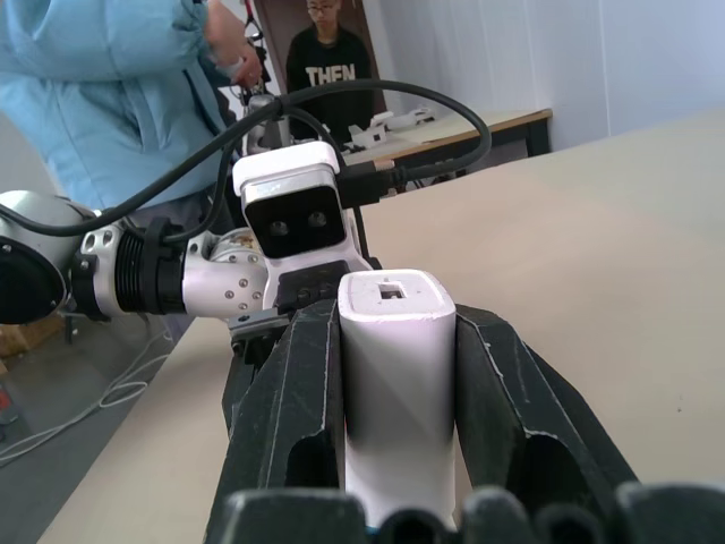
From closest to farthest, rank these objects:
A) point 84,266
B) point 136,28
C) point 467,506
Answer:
point 467,506, point 84,266, point 136,28

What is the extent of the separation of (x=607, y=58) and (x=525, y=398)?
1118mm

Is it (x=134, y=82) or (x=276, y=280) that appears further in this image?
(x=134, y=82)

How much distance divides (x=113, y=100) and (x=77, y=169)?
15.4cm

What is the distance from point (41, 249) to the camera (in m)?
0.248

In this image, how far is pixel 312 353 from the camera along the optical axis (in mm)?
71

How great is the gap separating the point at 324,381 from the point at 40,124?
102.9 cm

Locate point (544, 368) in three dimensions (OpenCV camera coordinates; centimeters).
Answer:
(2.9, 1.5, 6.8)

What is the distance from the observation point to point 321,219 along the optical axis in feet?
0.636

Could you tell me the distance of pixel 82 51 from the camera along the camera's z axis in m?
0.750

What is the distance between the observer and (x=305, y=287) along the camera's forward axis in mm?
196

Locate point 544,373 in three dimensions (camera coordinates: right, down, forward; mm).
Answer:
(28, 15, 67)

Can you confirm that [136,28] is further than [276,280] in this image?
Yes

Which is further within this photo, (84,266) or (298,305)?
(84,266)

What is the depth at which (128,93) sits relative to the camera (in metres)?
0.865

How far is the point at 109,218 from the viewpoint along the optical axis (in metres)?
0.236

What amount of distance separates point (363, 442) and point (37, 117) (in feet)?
3.349

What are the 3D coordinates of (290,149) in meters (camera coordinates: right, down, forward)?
(-0.029, -0.053, 0.195)

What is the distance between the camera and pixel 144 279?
27.3 centimetres

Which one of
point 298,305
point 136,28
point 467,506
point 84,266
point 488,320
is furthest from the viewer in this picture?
point 136,28

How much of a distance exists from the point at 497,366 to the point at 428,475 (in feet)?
0.125

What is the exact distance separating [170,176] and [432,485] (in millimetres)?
186

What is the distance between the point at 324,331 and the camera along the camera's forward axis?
0.077m
